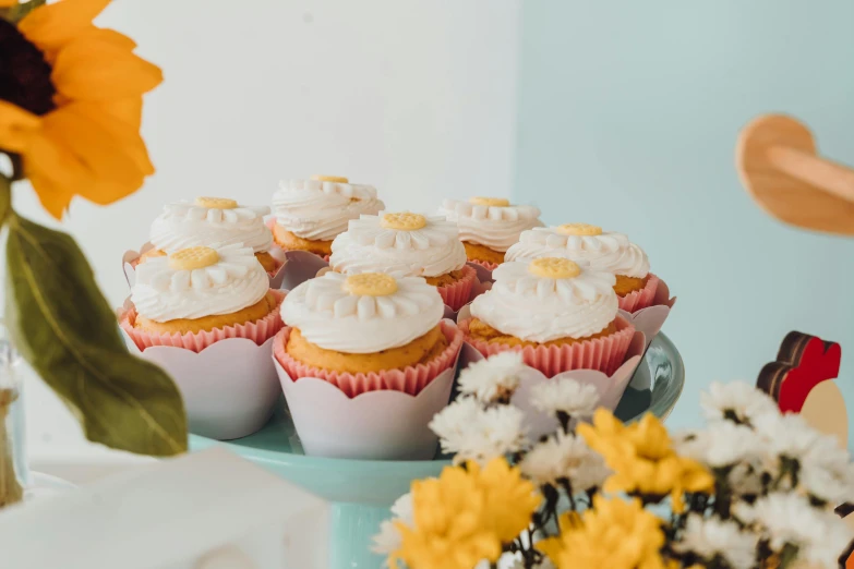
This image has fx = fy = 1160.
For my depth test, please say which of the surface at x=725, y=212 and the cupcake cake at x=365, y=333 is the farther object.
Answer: The surface at x=725, y=212, it's more distant.
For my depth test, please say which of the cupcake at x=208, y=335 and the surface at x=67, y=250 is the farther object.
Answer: The cupcake at x=208, y=335, it's more distant.
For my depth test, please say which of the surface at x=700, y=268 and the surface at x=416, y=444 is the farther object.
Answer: The surface at x=700, y=268, it's more distant.
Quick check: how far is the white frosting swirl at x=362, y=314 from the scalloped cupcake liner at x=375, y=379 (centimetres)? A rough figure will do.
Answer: They're about 3 cm apart.
